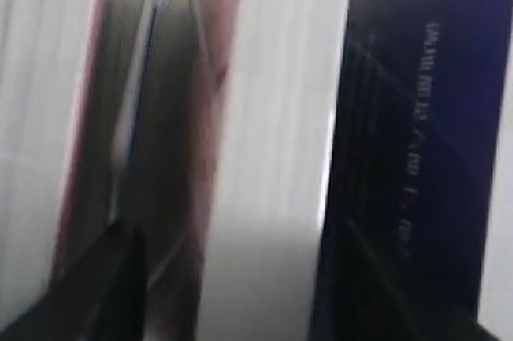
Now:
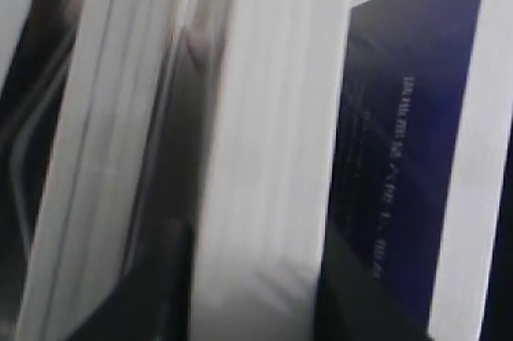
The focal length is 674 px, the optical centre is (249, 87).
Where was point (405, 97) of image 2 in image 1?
[429, 48]
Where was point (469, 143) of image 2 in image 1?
out of view
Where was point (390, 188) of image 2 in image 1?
[415, 158]
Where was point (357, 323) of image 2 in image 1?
on the gripper
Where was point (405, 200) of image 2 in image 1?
[435, 173]
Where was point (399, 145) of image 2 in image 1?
[425, 106]
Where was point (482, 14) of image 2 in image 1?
out of view
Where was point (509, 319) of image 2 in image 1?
out of view
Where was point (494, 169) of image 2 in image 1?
out of view
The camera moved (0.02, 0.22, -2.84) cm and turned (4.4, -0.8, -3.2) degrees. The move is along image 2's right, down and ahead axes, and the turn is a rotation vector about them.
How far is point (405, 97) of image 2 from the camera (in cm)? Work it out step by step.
Same point in image 1: (429, 48)
Lens distortion: small
With the camera's turn undone = (429, 48) rotated by (-4.4, 0.8, 3.2) degrees = (439, 110)
Parallax in x = 439 - 405 = 34 px
Pixels from centre = 439 - 249 = 190 px
Depth = (focal length * move right - pixels from centre * move ahead) / parallax = (674 * 0.02 - 190 * (-2.84)) / 34 = (13.48 - (-539.6)) / 34 = 553.08 / 34 = 16.3 cm
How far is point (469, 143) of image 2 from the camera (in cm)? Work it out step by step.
Same point in image 1: out of view, so can't triangulate
Estimated depth ≈ 13.8 cm
